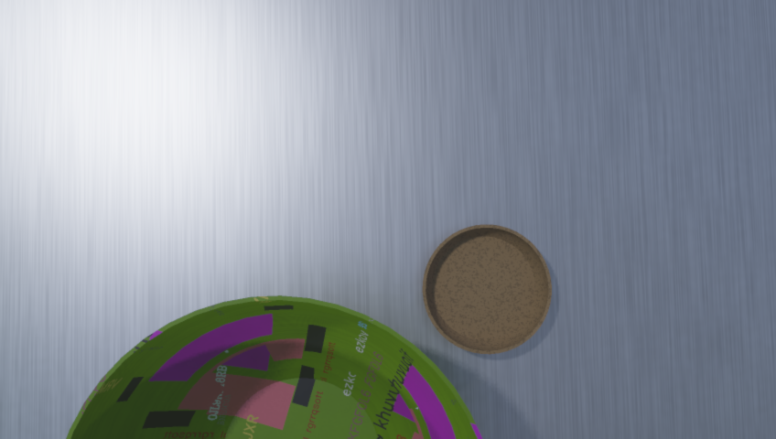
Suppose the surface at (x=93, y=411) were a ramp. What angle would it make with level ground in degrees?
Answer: 84°
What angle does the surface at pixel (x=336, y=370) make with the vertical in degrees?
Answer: 45°
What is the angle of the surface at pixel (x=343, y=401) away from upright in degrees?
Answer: 90°
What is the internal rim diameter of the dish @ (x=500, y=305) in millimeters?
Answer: 63mm
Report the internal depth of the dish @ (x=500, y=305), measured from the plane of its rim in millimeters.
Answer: 11mm
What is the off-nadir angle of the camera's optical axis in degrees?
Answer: 3°
